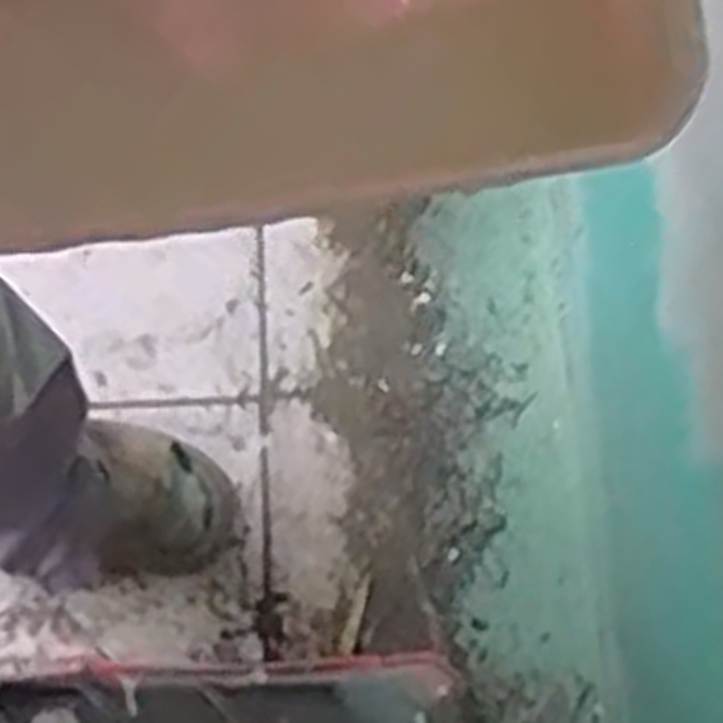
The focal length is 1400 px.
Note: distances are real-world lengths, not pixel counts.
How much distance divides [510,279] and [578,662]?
34.4 cm

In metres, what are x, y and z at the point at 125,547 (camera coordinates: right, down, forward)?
(-0.197, 0.155, 1.197)

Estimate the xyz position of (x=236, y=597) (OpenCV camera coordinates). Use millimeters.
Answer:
(-106, 202, 1223)

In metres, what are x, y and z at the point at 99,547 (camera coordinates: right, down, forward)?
(-0.220, 0.156, 1.202)

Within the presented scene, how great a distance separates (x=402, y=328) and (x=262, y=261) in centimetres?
14.4

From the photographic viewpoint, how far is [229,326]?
128.5 cm

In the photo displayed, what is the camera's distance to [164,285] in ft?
4.223

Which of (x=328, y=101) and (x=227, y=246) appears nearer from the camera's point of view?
(x=328, y=101)

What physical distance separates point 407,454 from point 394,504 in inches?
1.82

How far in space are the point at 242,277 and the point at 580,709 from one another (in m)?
0.483

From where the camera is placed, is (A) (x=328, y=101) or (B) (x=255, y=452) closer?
(A) (x=328, y=101)

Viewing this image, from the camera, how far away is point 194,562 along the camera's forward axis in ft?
4.041

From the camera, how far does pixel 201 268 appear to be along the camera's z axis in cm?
129.4

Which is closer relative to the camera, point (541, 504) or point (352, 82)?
point (352, 82)

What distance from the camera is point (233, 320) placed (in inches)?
50.67

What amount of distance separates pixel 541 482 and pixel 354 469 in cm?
16.6

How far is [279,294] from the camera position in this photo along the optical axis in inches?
50.84

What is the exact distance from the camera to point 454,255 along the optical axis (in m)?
1.286

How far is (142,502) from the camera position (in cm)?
117.8

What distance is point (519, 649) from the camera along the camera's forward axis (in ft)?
3.896

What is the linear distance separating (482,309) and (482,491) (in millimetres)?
167
